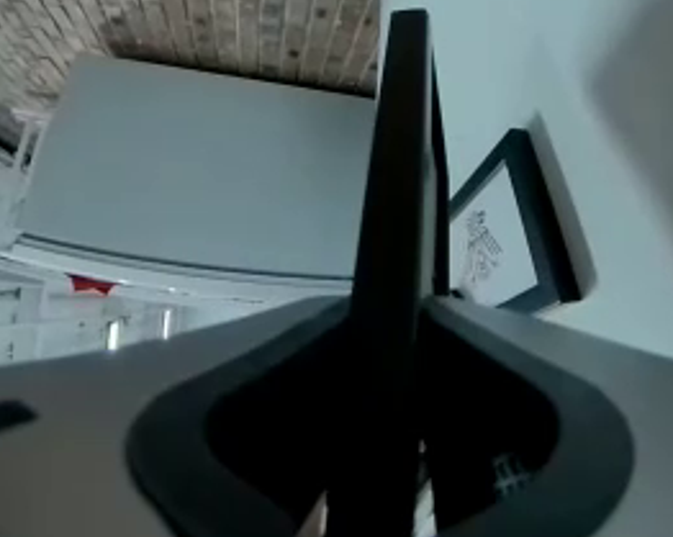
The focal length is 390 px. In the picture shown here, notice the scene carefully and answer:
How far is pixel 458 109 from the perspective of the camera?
1.077 feet

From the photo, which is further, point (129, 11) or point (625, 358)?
point (129, 11)

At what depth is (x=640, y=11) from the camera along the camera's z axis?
0.121 meters

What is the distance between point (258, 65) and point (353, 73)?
0.917 ft

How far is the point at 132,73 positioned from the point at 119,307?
4.235 metres

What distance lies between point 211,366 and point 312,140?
0.968 meters

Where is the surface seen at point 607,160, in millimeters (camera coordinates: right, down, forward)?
(136, -45, 164)

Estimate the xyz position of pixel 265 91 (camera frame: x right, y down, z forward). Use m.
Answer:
(-0.203, -0.458, 0.970)

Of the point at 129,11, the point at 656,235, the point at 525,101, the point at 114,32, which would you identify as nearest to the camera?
the point at 656,235

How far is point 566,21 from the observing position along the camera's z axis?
0.568 ft

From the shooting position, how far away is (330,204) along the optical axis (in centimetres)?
97.6

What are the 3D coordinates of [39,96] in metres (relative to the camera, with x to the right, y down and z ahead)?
(-1.270, -0.593, 1.354)

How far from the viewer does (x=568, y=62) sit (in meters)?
0.178

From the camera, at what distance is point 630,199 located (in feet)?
0.501

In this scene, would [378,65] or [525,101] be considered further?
[378,65]

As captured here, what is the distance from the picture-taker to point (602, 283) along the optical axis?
178 millimetres

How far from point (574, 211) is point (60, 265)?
1.023 metres

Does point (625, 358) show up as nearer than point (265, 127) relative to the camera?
Yes

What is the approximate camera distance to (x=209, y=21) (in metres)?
0.811

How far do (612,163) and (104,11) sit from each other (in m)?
1.132

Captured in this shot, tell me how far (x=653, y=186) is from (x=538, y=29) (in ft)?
0.459

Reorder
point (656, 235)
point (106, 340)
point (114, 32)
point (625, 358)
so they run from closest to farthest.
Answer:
point (625, 358) < point (656, 235) < point (114, 32) < point (106, 340)

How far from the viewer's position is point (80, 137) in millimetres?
874
